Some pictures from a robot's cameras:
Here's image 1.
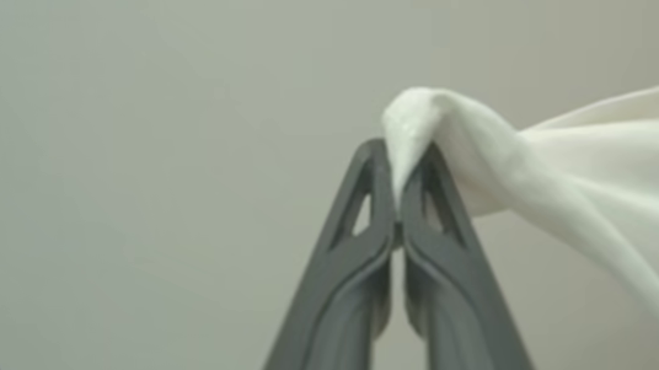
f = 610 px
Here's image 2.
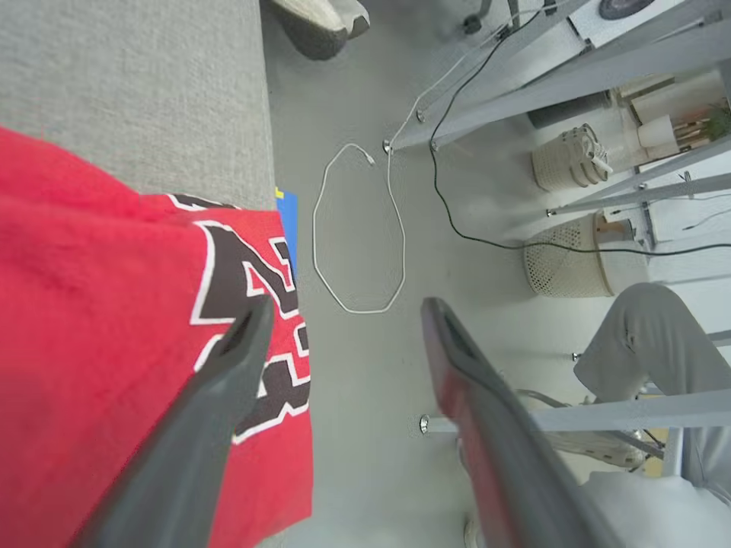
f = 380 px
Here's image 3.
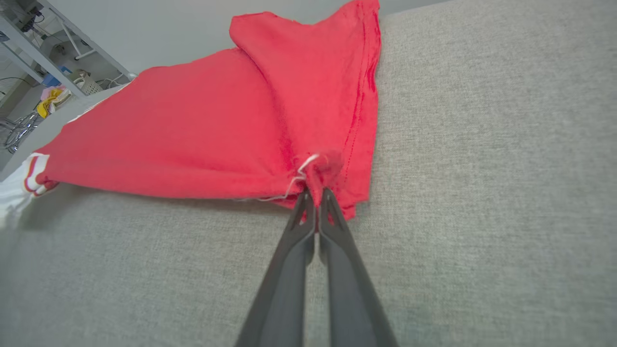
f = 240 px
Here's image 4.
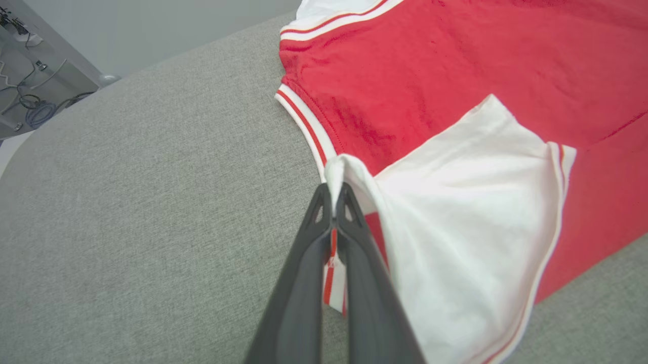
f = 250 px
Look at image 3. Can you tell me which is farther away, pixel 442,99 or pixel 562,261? Pixel 442,99.
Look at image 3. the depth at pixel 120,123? Around 25.5 cm.
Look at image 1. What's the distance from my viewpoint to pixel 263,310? Its depth is about 45.4 cm.
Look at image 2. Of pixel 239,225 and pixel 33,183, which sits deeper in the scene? Pixel 239,225 is the more distant one.
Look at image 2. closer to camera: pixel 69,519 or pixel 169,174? Should be pixel 69,519.
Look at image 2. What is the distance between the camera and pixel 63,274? Approximately 12.9 cm.
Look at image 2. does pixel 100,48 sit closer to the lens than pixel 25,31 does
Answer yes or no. no
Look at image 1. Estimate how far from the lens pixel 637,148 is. About 15.5 cm from the camera.
